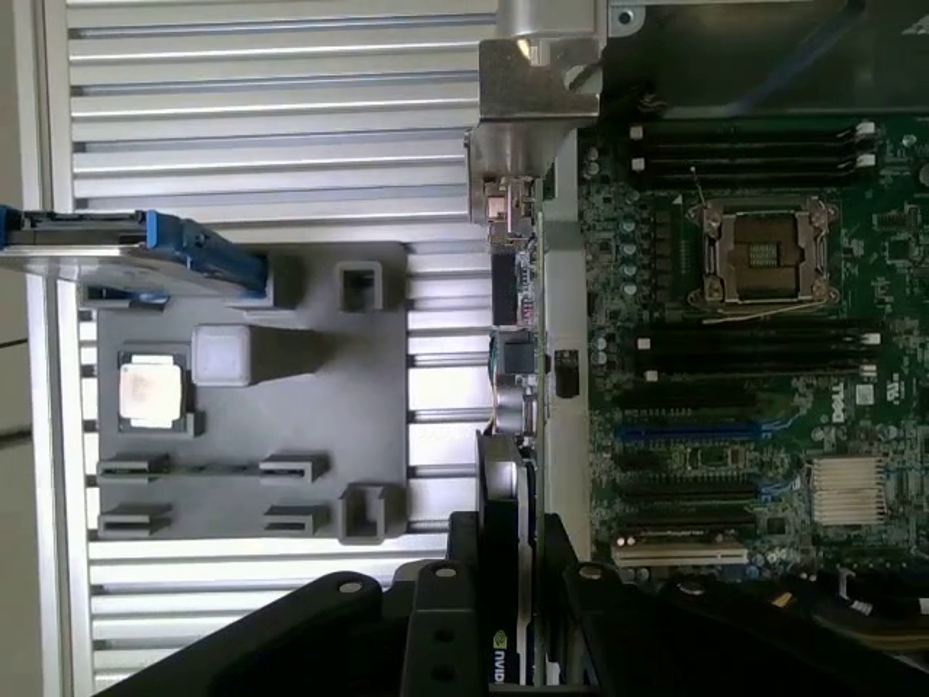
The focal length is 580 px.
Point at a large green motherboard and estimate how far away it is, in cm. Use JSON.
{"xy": [759, 247], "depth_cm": 37.6}
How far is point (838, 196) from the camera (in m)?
0.38
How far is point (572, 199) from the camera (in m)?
0.25
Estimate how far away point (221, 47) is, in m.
0.40
